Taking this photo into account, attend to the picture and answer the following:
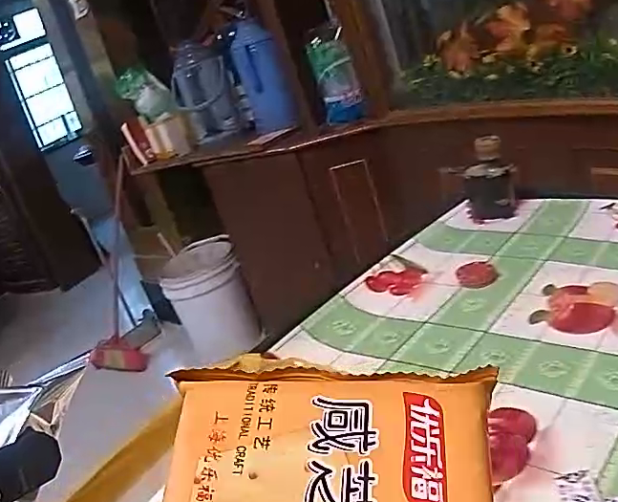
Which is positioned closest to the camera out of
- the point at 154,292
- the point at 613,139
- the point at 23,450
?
the point at 23,450

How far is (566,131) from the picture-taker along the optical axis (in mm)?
1239

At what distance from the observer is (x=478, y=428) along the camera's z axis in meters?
0.115

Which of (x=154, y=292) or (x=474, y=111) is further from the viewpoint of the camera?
(x=154, y=292)

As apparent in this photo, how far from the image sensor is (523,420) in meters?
0.355

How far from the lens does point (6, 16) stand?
14.808 ft

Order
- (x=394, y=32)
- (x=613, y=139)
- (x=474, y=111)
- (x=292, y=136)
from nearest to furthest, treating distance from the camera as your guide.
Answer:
(x=613, y=139) → (x=474, y=111) → (x=394, y=32) → (x=292, y=136)

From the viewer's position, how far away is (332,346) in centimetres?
51.0

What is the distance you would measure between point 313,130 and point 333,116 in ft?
0.230

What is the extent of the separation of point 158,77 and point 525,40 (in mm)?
1382

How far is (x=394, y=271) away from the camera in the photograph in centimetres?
60.7

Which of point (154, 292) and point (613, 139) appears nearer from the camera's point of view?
point (613, 139)

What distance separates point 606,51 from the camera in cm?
117.0

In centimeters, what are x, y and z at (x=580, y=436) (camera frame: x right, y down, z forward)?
(17.0, 10.9, 32.5)

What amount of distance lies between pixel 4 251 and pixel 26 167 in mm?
728

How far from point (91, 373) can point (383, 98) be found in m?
1.696

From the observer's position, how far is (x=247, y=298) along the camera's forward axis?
7.004ft

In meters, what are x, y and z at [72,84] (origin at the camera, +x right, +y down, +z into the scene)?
(-0.977, -0.741, 2.284)

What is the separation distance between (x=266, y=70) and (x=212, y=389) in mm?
1683

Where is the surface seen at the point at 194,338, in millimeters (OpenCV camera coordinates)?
(-428, 321, 2155)

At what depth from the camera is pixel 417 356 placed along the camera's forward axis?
0.460 meters

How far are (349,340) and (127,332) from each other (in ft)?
7.170

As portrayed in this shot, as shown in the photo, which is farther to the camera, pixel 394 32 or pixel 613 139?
pixel 394 32
